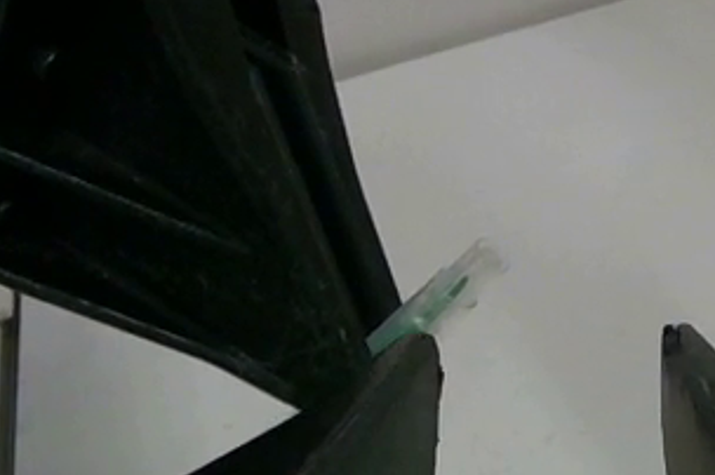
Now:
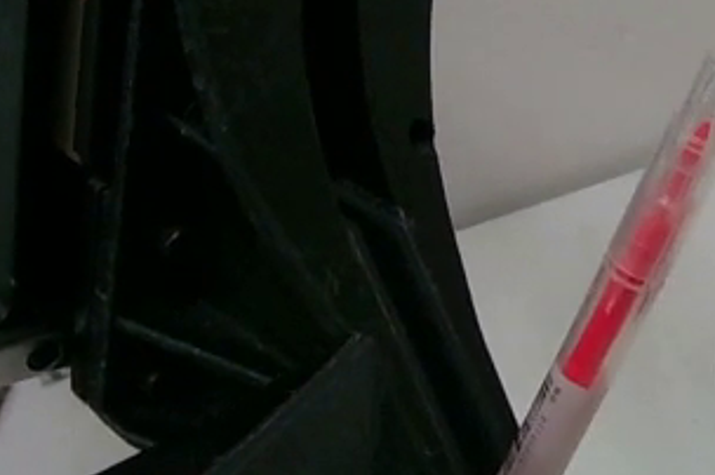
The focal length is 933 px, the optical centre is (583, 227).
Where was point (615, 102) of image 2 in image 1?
hidden
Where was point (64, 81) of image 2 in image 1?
moved
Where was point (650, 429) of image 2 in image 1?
hidden
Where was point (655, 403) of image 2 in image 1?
hidden
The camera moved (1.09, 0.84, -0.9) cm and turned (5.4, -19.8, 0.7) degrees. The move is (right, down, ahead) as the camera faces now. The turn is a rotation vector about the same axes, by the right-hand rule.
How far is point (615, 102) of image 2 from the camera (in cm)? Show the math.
In image 1: hidden, so can't triangulate
Depth by eye ≈ 81.1 cm
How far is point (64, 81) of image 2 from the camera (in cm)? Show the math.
In image 1: it moved, so can't triangulate
Depth by eye ≈ 15.5 cm
